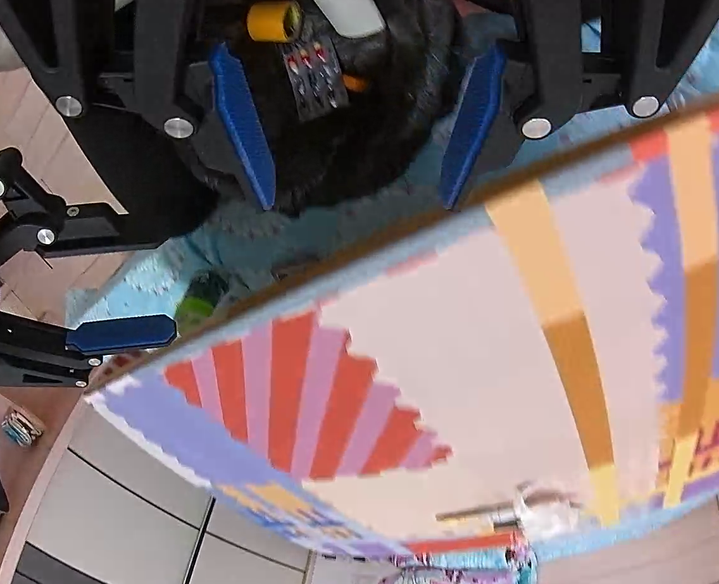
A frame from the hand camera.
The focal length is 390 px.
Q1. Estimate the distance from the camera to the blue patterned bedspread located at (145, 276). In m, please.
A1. 0.610 m

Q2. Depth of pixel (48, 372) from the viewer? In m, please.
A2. 0.157 m

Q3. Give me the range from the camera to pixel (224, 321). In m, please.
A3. 0.232 m

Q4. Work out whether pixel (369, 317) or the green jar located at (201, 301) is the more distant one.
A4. the green jar located at (201, 301)

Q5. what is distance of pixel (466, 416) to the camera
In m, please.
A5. 0.250 m

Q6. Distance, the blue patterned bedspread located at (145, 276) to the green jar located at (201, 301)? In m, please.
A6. 0.175 m

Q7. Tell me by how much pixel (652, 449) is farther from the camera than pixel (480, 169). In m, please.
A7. 0.154 m

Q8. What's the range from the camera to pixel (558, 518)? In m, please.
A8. 0.296 m

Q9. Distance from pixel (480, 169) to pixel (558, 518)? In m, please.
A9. 0.362 m

